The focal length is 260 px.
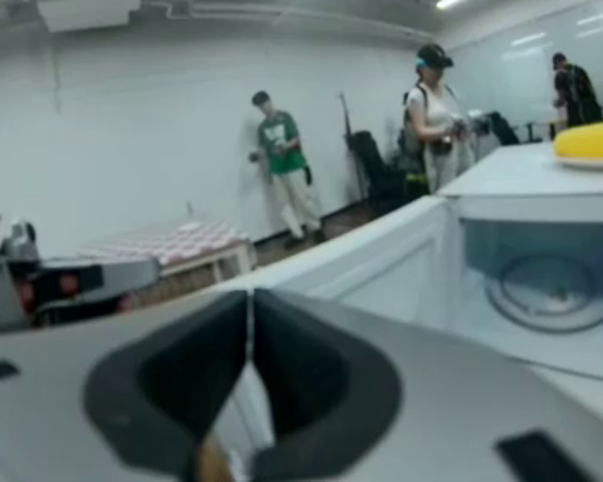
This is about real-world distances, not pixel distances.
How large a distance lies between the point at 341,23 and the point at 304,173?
7.992ft

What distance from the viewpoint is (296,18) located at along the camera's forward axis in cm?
256.7

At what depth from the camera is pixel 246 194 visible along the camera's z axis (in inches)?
120.08

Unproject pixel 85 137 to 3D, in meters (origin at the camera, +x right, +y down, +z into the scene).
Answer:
(-2.191, -0.943, 1.935)

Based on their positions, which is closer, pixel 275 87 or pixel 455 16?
pixel 275 87

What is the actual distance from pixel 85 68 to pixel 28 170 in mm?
1268

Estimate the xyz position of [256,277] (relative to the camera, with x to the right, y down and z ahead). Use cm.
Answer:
(-3.9, 3.3, 23.3)

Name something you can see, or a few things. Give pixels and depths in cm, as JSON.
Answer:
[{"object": "door", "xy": [380, 247], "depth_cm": 27.8}]

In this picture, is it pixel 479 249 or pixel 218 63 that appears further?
pixel 218 63

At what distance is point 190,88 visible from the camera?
94.85 inches

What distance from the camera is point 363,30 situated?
11.084 feet

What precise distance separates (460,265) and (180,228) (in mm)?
1518

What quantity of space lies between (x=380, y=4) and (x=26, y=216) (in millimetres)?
6301

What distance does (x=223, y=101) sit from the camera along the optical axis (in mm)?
2651

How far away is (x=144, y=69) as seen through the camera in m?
2.073

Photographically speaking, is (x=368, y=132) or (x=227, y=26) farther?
(x=368, y=132)

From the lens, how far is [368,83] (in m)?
3.868

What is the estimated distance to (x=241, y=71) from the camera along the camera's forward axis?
2683mm
